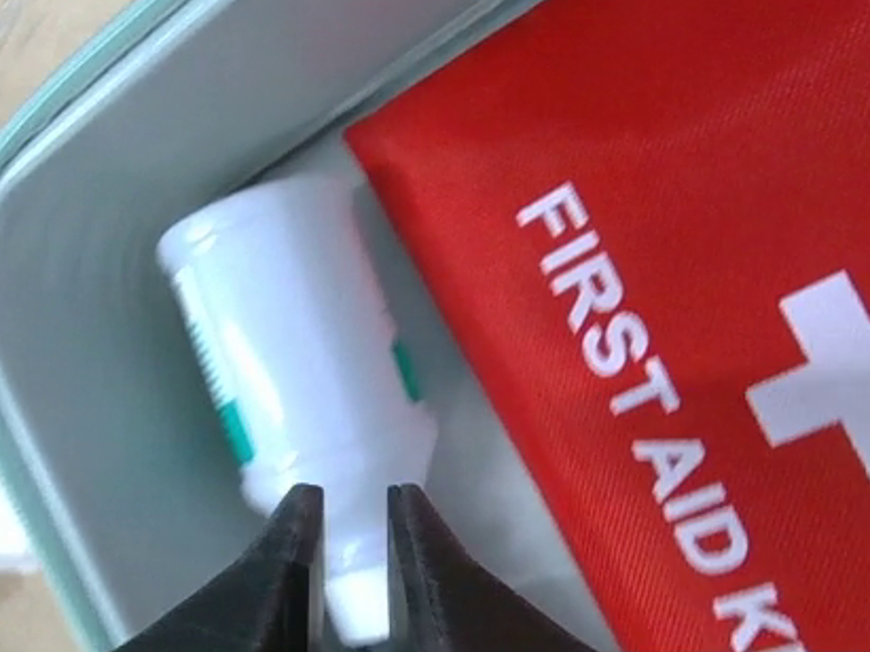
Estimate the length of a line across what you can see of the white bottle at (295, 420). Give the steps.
Actual span ≈ 4.2 cm
Opposite edges: (231, 444), (414, 378)
Span in pixels = √((414 − 231)² + (444 − 378)²) = 195 px
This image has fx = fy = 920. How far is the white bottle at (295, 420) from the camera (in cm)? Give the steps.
Distance = focal length × actual span / span in pixels = 920 × 4.2 / 195 = 19.8 cm
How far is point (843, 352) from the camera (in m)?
0.164
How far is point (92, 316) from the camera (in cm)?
20.7
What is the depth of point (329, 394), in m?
0.193
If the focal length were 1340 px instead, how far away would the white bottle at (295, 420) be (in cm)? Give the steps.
Distance = focal length × actual span / span in pixels = 1340 × 4.2 / 195 = 28.9 cm
